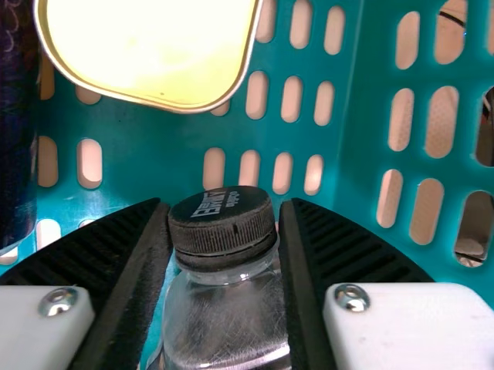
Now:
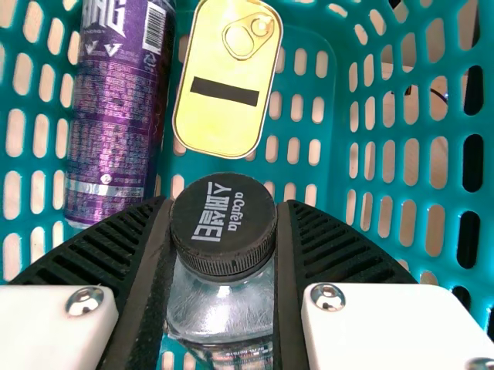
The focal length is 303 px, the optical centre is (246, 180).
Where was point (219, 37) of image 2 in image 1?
out of view
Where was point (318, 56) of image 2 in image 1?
out of view
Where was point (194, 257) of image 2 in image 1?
moved
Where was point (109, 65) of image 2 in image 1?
out of view
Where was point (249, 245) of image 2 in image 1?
moved
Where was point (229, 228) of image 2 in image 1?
moved
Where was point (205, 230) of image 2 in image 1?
moved
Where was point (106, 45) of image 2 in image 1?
out of view
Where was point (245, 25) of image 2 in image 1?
out of view
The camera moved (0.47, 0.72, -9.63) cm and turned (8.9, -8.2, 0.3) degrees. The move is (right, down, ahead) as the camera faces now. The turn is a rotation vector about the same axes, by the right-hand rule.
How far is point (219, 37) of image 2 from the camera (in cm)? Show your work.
Same point in image 1: out of view, so can't triangulate
Estimated depth ≈ 17.6 cm
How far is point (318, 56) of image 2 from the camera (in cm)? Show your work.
Same point in image 1: out of view, so can't triangulate
Estimated depth ≈ 23.6 cm
